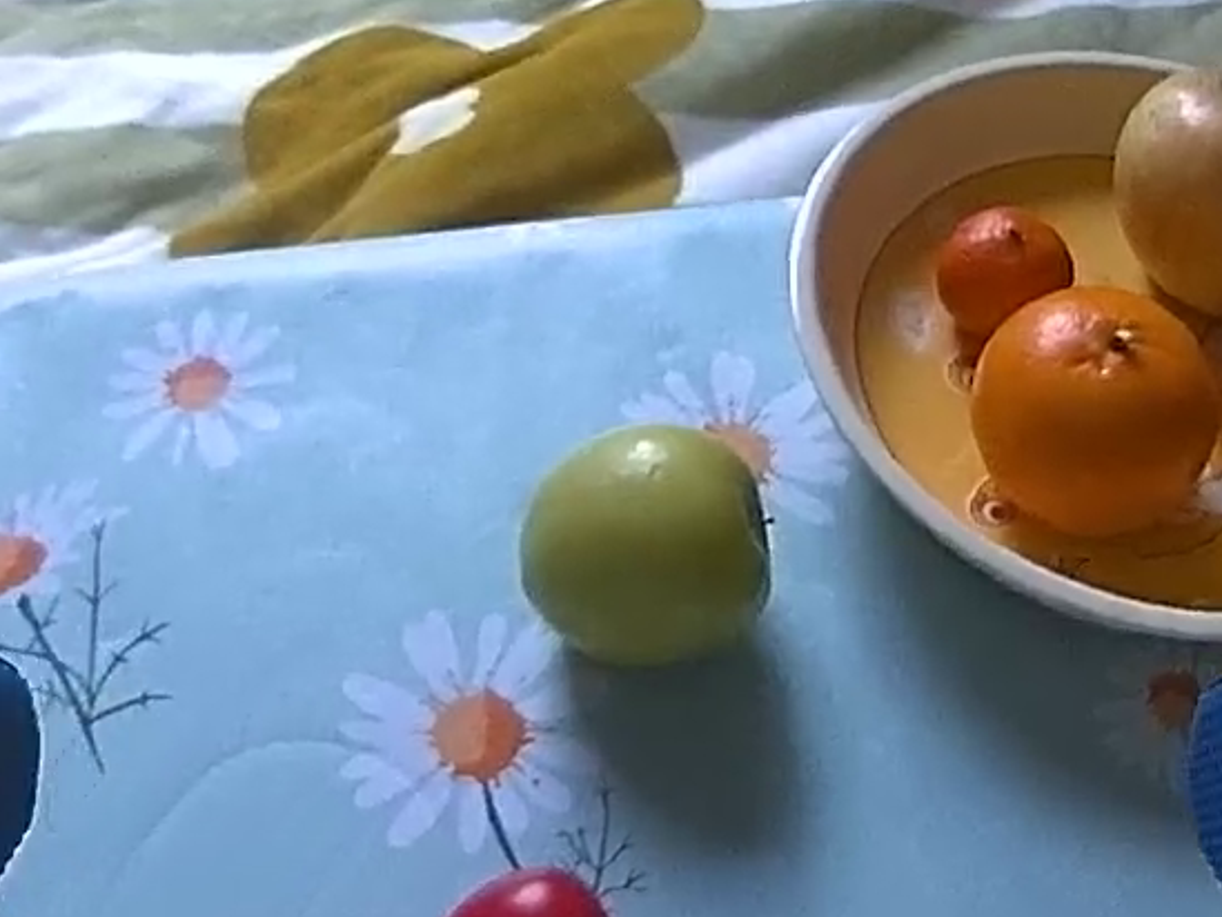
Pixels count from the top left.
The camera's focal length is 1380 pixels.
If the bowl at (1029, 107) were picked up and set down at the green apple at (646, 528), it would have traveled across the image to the left.
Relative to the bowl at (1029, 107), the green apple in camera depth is closer.
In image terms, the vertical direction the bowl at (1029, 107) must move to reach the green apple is down.
